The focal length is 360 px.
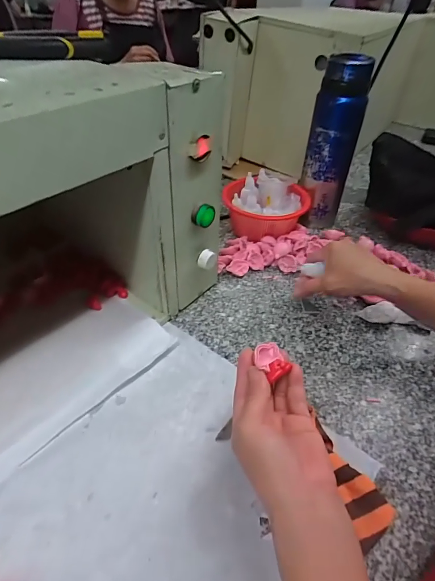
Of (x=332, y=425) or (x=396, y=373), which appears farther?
(x=396, y=373)

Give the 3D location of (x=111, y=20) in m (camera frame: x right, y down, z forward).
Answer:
(-0.374, -0.946, 1.275)

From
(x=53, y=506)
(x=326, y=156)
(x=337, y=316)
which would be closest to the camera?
(x=53, y=506)

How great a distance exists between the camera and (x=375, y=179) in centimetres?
64.5

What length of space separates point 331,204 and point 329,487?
52.1 cm

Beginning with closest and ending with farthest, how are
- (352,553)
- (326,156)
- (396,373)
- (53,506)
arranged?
(352,553), (53,506), (396,373), (326,156)

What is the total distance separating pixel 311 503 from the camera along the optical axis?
0.241m

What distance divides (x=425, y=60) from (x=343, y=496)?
1124mm

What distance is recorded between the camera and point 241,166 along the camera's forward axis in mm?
887

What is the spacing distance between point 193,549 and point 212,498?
42 millimetres

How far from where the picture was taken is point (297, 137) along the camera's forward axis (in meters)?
0.813

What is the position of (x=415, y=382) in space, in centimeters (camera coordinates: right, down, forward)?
(24.1, 11.1, 44.1)

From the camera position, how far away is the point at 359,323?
510 mm

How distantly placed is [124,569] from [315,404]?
24.2 cm

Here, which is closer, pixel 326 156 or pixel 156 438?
pixel 156 438

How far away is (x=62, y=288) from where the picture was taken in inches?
20.16

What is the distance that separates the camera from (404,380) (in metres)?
0.442

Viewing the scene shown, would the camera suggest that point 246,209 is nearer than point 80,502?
No

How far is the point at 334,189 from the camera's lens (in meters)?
0.641

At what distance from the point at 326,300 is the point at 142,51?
3.534 ft

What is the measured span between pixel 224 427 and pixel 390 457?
173 mm

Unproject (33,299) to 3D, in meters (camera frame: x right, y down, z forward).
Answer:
(-0.247, 0.013, 0.486)

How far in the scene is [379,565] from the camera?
30.2 cm
